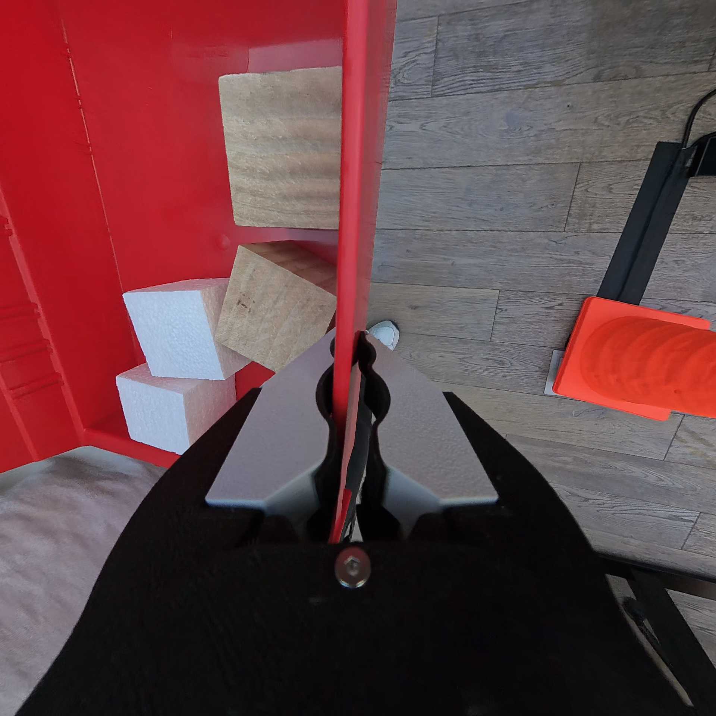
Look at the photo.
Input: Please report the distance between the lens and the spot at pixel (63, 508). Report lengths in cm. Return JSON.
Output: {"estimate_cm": 19.8}
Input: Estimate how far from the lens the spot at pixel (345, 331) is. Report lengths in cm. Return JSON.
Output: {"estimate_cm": 9.3}
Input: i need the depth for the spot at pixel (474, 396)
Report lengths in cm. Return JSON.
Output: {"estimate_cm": 105.5}
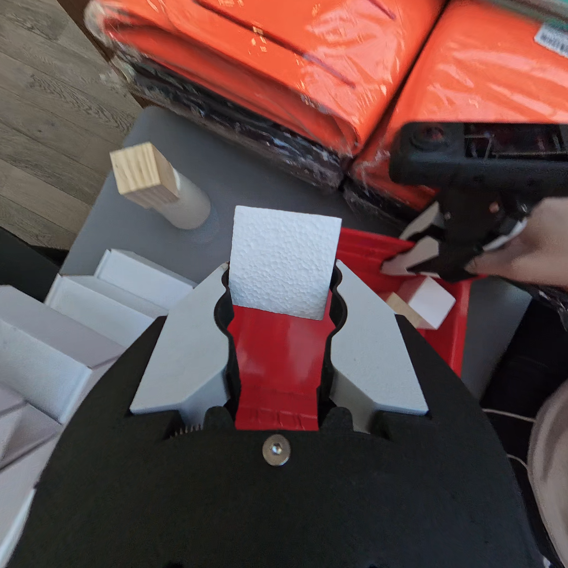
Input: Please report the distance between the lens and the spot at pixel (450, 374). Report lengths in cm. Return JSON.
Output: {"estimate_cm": 6.9}
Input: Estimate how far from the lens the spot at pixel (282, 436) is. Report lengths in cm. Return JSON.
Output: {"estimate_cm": 5.2}
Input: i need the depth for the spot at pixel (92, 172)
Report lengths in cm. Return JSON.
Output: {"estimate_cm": 119.6}
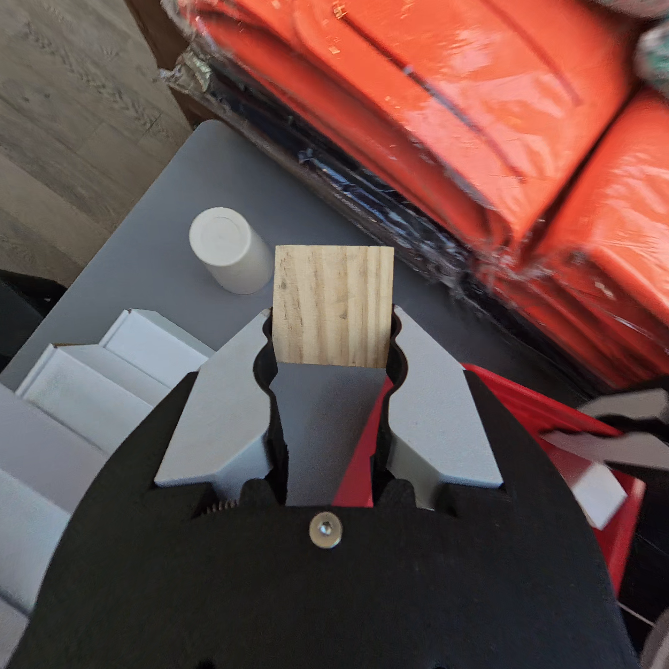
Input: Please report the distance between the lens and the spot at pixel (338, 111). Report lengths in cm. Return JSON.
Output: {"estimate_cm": 22.8}
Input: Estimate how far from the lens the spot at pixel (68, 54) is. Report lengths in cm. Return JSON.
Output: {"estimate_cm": 108.2}
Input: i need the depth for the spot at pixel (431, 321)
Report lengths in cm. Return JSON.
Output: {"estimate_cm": 39.3}
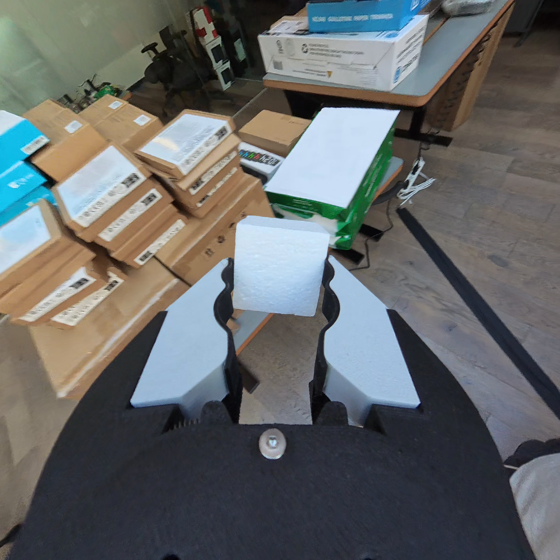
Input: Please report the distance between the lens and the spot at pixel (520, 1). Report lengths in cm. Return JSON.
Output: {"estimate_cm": 207.8}
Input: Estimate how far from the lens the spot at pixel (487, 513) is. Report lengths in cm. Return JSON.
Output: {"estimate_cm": 4.4}
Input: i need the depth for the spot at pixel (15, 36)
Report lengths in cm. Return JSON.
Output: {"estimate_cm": 153.7}
